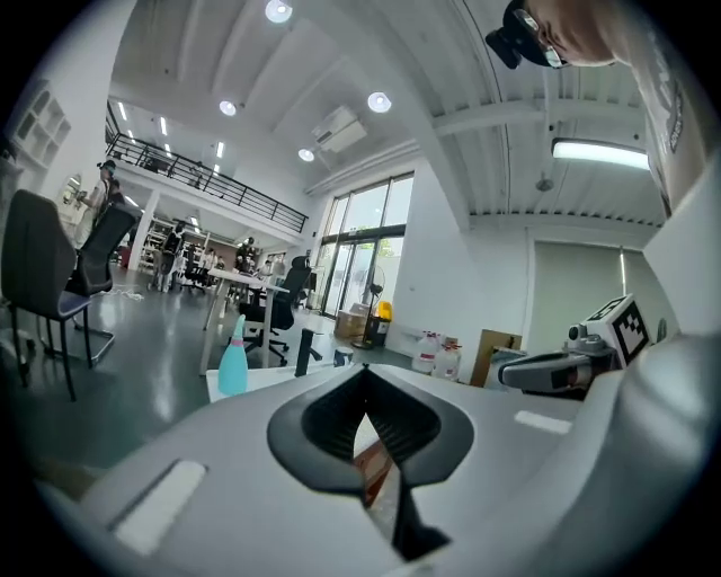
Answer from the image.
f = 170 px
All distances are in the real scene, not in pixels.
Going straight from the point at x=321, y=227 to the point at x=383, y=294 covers 350cm.
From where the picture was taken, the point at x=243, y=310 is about 137cm away.
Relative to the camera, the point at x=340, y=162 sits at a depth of 524cm.
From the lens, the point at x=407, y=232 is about 343cm away.
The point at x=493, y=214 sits 230cm from the camera.
